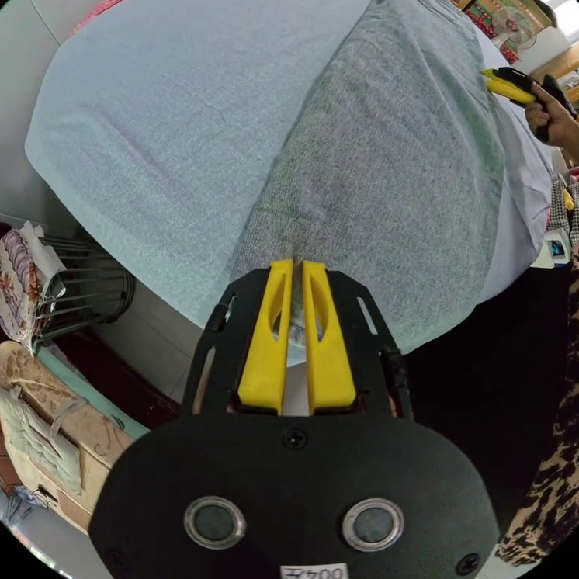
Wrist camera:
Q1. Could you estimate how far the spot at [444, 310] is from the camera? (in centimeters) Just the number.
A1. 21.3

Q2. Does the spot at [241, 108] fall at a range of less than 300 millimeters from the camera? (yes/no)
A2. yes

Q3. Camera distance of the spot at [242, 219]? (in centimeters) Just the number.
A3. 18.2

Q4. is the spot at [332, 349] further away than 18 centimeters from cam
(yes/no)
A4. no

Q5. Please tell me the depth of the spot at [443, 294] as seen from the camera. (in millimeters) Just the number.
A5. 209

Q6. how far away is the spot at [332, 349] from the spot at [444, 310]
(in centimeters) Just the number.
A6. 20.9

